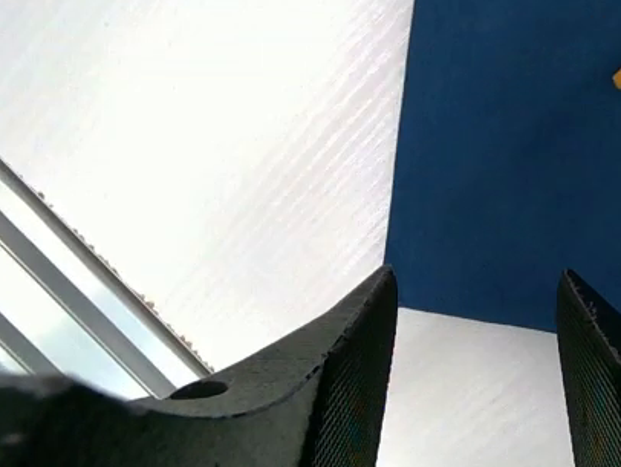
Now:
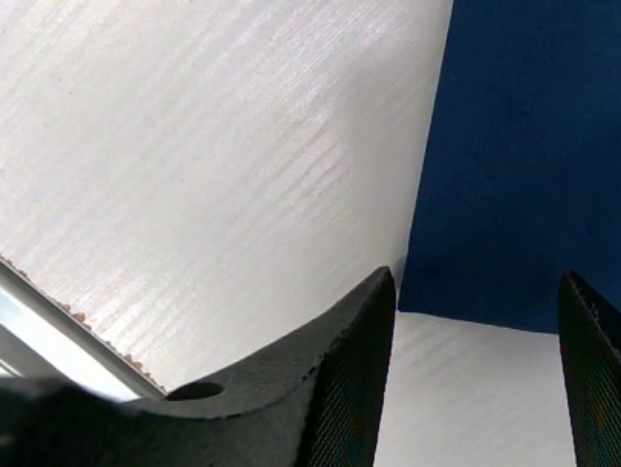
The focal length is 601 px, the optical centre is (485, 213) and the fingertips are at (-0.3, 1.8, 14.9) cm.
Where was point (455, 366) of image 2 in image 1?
[448, 360]
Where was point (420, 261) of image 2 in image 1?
[403, 255]
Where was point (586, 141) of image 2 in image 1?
[520, 159]
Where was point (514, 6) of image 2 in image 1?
[453, 59]
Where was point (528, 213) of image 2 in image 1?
[486, 218]
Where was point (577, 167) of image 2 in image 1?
[517, 180]
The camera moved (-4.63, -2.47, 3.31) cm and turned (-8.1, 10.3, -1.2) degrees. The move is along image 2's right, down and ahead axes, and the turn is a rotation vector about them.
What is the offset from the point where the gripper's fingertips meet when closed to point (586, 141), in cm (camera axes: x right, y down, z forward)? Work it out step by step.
Match in image 1: (520, 159)
Lens distortion: small
Corrected for the turn = (520, 159) rotated by (8.1, -10.3, 1.2) degrees = (413, 70)
Parallax in x = 413 - 586 = -173 px
Pixels from centre = 413 - 485 = -72 px
Depth = (focal length * move right - pixels from centre * move ahead) / parallax = (601 * (-4.63) - (-72) * 3.31) / (-173) = (-2782.63 - (-238.32)) / (-173) = -2544.31 / (-173) = 14.7 cm
Right of the camera = (x - centre x) * depth / focal length = (586 - 485) * 14.7 / 601 = 2.5 cm
Down from the camera = (y - centre y) * depth / focal length = (141 - 213) * 14.7 / 601 = -1.8 cm
From the fingertips = (right, down, depth) - fingertips = (2.5, -1.8, 14.7) - (-0.3, 1.8, 14.9) = (2.8, -3.6, -0.2) cm
Between the fingers? no
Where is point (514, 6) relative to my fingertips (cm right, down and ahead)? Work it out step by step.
Match in image 1: (453, 59)
Lens distortion: small
Corrected for the turn = (453, 59) rotated by (8.1, -10.3, 1.2) degrees = (342, -43)
Parallax in x = 342 - 514 = -172 px
Pixels from centre = 342 - 485 = -143 px
Depth = (focal length * move right - pixels from centre * move ahead) / parallax = (601 * (-4.63) - (-143) * 3.31) / (-172) = (-2782.63 - (-473.33)) / (-172) = -2309.3 / (-172) = 13.4 cm
Right of the camera = (x - centre x) * depth / focal length = (514 - 485) * 13.4 / 601 = 0.6 cm
Down from the camera = (y - centre y) * depth / focal length = (6 - 213) * 13.4 / 601 = -4.6 cm
From the fingertips = (right, down, depth) - fingertips = (0.6, -4.6, 13.4) - (-0.3, 1.8, 14.9) = (0.9, -6.4, -1.5) cm
Between the fingers? no
